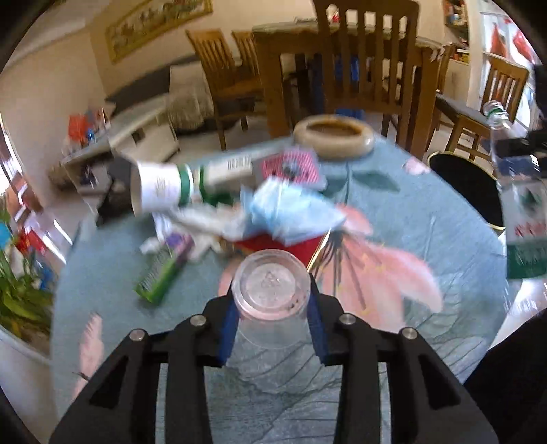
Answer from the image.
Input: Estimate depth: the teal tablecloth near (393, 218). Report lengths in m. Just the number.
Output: 0.207
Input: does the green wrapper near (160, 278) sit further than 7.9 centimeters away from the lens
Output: Yes
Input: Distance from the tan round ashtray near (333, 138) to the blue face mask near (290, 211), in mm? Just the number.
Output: 179
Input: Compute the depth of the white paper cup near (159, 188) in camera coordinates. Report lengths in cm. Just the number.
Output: 20.3
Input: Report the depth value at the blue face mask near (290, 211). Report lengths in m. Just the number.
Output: 0.170
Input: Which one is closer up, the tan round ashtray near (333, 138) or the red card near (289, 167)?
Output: red card
